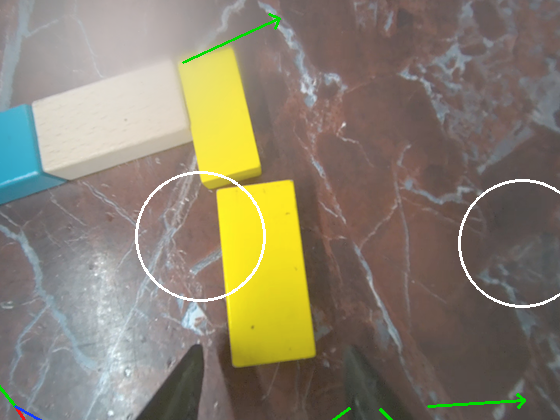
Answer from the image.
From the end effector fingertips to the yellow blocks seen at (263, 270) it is 3 centimetres.
